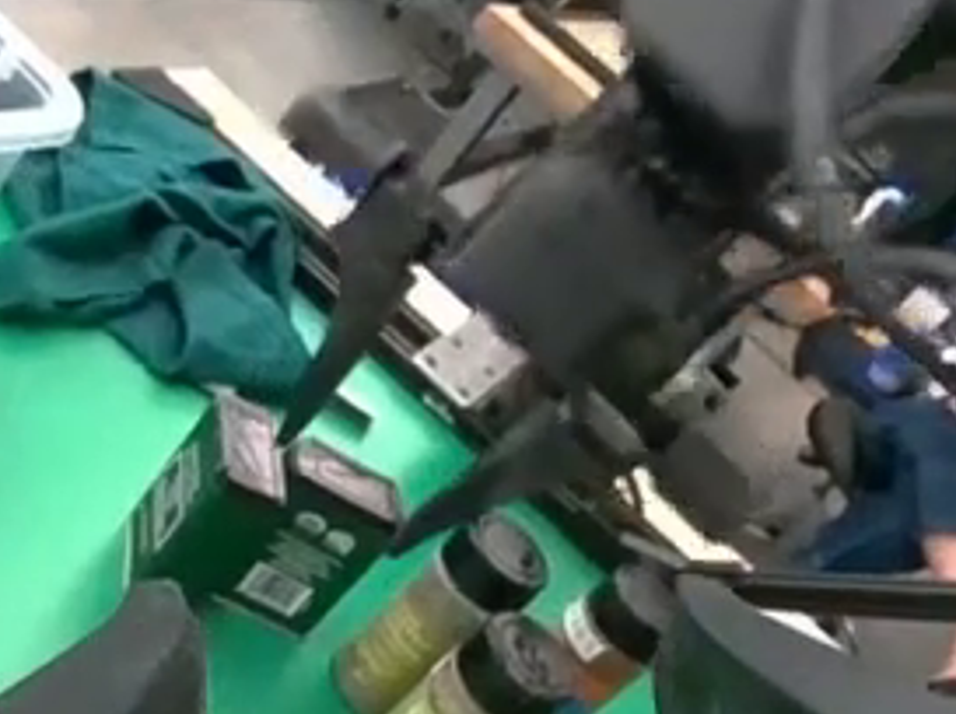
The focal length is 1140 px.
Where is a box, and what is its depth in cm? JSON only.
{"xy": [260, 526], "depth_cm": 47.4}
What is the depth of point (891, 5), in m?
0.235
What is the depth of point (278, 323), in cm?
67.0
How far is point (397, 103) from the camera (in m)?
2.620
